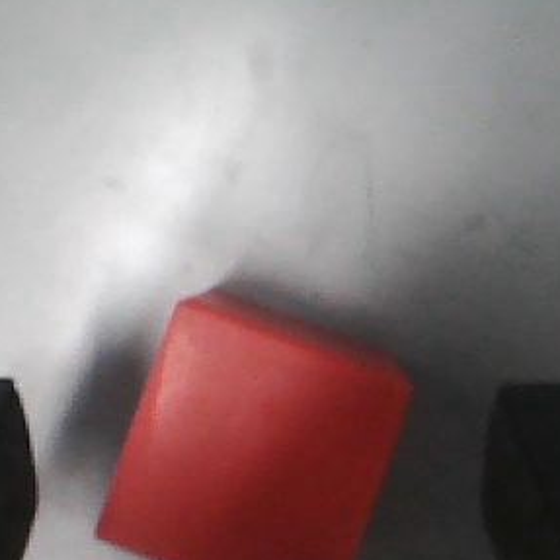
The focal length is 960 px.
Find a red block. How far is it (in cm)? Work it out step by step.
Position in the image: (266, 426)
Edge pixels: (137, 410), (375, 499)
Span in pixels = √((375 - 137)² + (499 - 410)²) = 254 px
Real span ≈ 3.4 cm
Distance = focal length · real span / span in pixels = 960 · 3.4 / 254 = 12.9 cm
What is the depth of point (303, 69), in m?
0.172
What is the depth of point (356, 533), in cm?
12.8
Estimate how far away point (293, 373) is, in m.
0.130
